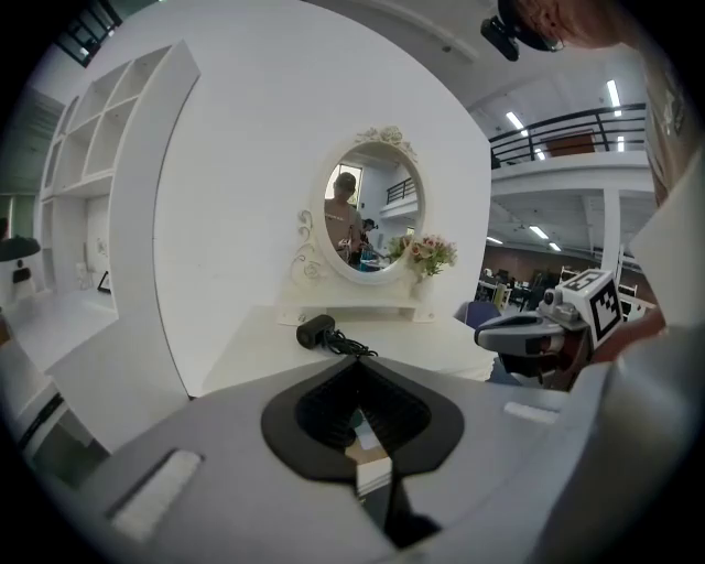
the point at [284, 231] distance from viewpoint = 58.8 cm.
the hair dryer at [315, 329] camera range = 43.6 cm.
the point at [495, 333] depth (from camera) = 15.4 cm.
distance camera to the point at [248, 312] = 61.8 cm.
